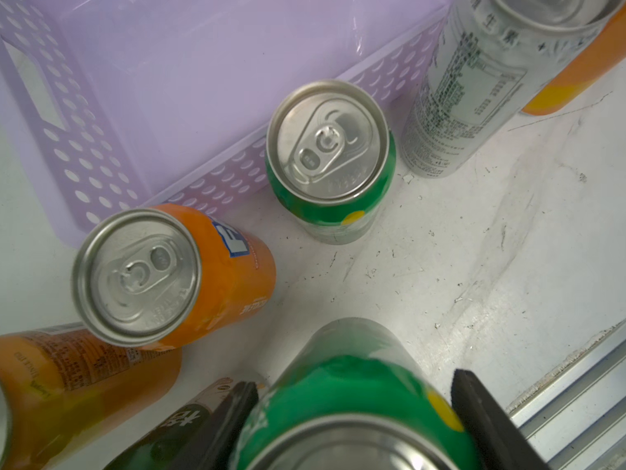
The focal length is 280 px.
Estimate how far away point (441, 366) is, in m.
0.216
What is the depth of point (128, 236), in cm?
11.8
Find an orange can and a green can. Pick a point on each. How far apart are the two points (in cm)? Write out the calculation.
Orange can: at (173, 275), depth ≈ 11.5 cm
Green can: at (330, 142), depth ≈ 12.1 cm
Offset in the image plane ≈ 8.4 cm
Depth offset = 12.1 - 11.5 = 0.6 cm
Straight-line distance = sqrt(offset in the image plane^2 + depth offset^2) = sqrt(8.4^2 + 0.6^2) = 8.4 cm
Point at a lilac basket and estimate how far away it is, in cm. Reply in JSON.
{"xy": [168, 68], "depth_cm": 24.3}
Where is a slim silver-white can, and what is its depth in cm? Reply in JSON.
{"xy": [517, 30], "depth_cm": 9.7}
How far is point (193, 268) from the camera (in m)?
0.116
